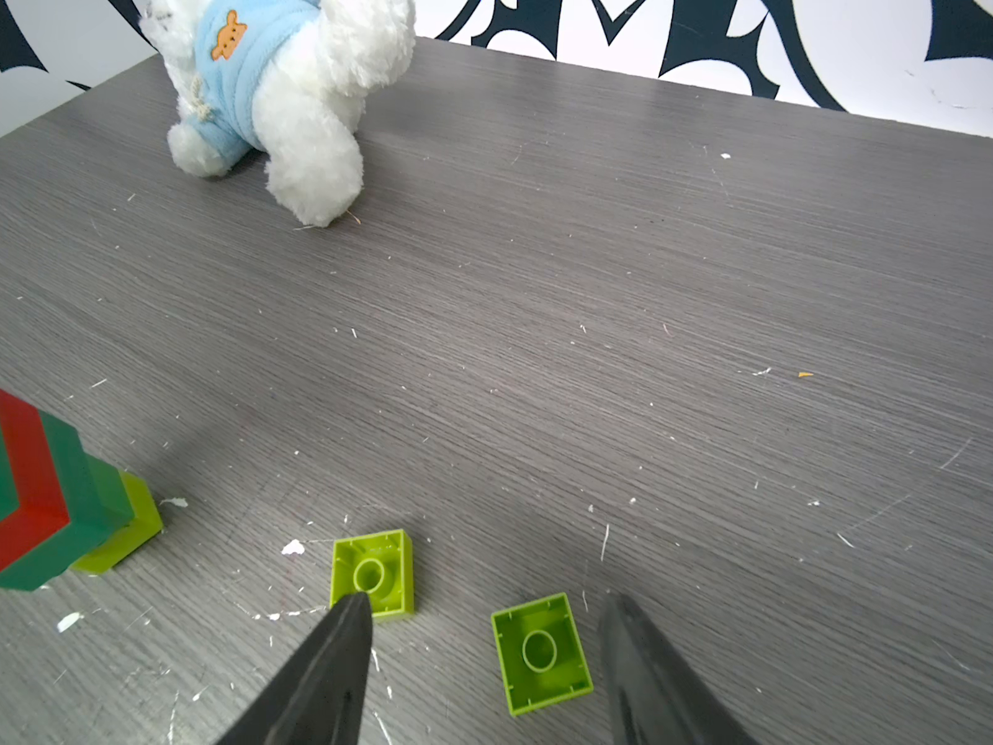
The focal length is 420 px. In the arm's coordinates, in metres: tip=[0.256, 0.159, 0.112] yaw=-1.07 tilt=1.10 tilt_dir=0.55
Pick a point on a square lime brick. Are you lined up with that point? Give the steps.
Square lime brick: pixel (541, 655)
Going straight down, the gripper lands at: (515, 650)
Offset right in the image ≈ 0.009 m
Offset up in the image ≈ -0.002 m
Image right, in the arm's axes = (cos(yaw), sin(yaw)) = (cos(-1.07), sin(-1.07)) = (0.480, -0.877)
Image up, in the arm's axes = (-sin(yaw), cos(yaw)) = (0.877, 0.480)
Move = offset right × image right + offset up × image up = 0.009 × (0.480, -0.877) + (-0.002) × (0.877, 0.480) = (0.003, -0.009) m
New position = tip + move = (0.256, 0.159) + (0.003, -0.009) = (0.259, 0.150) m
Distance to move = √(0.003² + (-0.009)²) = 0.009 m
Lined up (within 0.02 m)? 0.009 < 0.02, so yes
